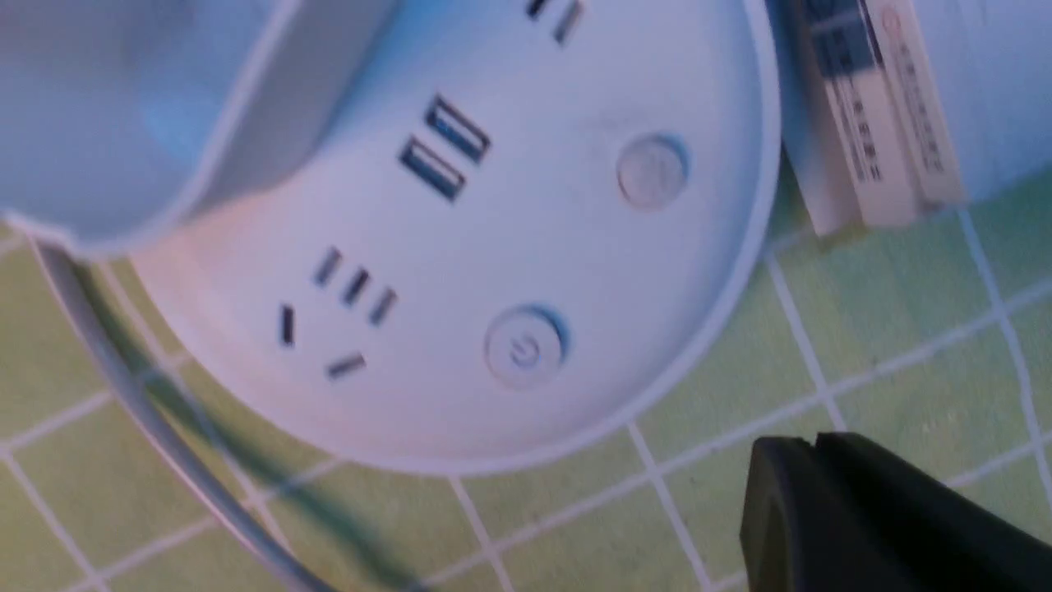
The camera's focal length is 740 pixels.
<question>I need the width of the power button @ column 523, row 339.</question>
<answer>1.6 cm</answer>
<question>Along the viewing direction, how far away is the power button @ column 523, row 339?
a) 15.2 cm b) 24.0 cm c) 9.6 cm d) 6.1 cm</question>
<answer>a</answer>
